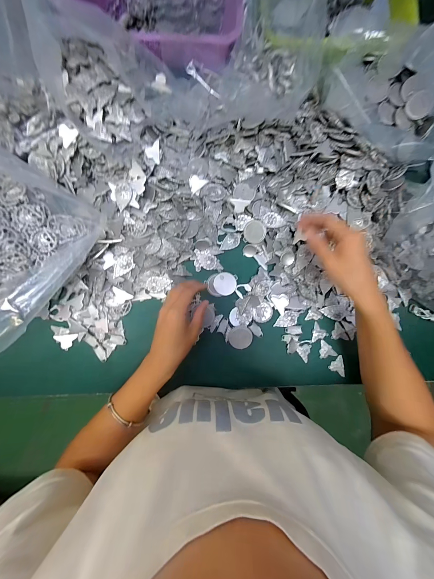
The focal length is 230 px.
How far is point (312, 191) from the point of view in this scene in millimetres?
404

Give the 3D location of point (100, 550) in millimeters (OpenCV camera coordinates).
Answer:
(-80, 179, 160)

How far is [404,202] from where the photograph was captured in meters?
0.40

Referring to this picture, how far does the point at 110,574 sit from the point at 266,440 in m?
0.14

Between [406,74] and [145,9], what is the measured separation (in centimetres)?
49.4

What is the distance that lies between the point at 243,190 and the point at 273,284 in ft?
0.57

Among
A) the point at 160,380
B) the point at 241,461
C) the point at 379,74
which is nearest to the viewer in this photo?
the point at 241,461

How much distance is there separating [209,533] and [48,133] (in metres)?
0.56

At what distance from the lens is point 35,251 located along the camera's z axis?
33.9 cm

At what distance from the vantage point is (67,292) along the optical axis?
405mm

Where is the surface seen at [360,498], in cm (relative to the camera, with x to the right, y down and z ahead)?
(11.3, 16.5, 18.4)

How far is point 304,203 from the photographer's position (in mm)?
413

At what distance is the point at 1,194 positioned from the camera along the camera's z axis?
332 mm

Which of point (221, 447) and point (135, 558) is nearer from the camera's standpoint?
point (135, 558)

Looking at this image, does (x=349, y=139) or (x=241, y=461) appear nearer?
(x=241, y=461)

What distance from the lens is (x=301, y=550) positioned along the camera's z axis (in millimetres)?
152

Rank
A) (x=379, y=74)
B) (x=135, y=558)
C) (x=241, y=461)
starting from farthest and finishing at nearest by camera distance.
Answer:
(x=379, y=74)
(x=241, y=461)
(x=135, y=558)

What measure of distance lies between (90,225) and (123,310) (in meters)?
0.15

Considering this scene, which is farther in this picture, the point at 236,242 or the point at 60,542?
the point at 236,242

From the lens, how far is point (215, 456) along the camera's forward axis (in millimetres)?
206

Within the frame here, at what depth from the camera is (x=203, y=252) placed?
1.378ft

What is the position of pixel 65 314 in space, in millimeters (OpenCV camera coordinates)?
(-262, 44, 403)

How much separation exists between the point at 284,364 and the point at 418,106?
1.592 feet
